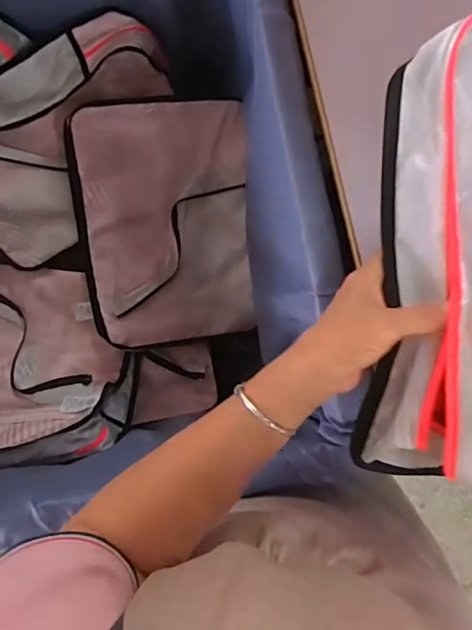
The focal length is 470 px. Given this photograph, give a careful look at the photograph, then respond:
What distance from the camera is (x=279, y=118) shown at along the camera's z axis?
542 mm

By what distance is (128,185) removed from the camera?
35.61 inches

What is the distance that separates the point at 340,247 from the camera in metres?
0.548

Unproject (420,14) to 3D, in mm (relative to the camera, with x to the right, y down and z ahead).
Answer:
(260, -424, 662)

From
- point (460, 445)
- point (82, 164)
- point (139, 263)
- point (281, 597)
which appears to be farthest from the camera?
point (139, 263)

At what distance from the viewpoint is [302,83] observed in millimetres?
547

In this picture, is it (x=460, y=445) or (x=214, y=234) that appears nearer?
(x=460, y=445)

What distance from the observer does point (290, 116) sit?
1.777ft

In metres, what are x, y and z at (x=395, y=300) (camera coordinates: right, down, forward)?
(0.118, -0.011, 0.348)

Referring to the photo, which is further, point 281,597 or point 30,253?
point 30,253

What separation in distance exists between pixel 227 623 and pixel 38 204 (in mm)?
900

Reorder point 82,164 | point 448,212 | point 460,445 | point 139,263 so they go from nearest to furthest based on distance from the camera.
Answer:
point 460,445, point 448,212, point 82,164, point 139,263

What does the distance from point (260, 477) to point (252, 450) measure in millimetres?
212

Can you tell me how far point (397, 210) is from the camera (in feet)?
1.181

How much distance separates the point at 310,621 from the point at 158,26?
97.6 centimetres

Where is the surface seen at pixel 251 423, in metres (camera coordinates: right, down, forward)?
(0.011, 0.078, 0.338)

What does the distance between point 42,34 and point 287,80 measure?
1.914ft

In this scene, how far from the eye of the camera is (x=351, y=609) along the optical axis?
0.801 feet

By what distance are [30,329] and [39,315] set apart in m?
0.034

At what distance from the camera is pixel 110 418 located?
897mm

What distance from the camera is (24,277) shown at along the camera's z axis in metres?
1.004

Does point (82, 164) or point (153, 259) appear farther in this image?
point (153, 259)

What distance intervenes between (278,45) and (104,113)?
422mm
